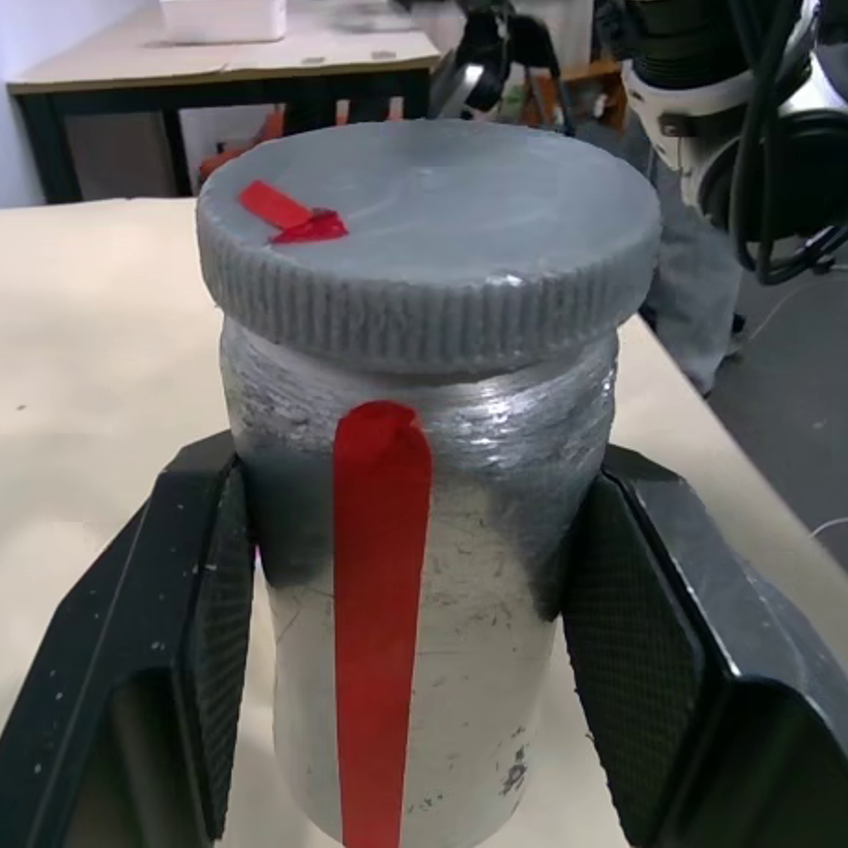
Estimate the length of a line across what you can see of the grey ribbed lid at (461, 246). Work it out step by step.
Actual size ≈ 4.3 cm
Edge pixels: (200, 246), (656, 246)
Size in the image = 656 − 200 = 456 px
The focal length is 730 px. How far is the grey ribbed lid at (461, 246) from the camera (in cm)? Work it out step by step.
Depth = focal length × actual size ÷ size in the image = 730 × 4.3 ÷ 456 = 6.9 cm
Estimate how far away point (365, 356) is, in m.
0.06
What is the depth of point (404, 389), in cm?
6.5
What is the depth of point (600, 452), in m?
0.08
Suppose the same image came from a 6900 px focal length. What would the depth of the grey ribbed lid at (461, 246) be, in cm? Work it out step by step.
Depth = focal length × actual size ÷ size in the image = 6900 × 4.3 ÷ 456 = 65.1 cm
